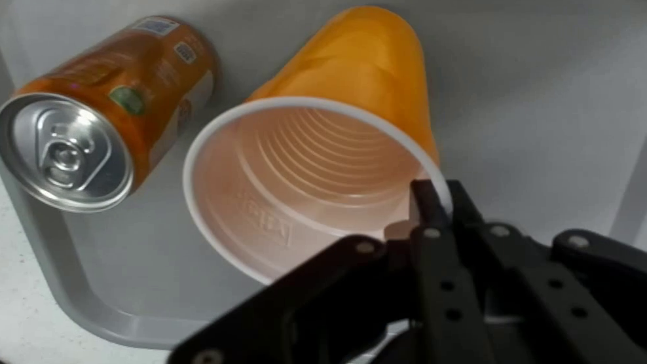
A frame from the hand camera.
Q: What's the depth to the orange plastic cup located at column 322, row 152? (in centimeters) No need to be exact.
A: 21
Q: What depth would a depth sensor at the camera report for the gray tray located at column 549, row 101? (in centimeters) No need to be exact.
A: 26
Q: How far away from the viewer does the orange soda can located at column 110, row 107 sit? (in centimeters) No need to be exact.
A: 18
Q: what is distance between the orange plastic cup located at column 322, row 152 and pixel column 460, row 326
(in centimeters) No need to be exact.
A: 13
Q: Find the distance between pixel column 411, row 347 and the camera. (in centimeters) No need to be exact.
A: 9
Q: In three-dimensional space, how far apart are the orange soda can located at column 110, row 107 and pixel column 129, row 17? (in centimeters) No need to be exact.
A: 11
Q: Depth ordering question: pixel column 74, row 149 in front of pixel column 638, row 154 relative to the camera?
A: Yes
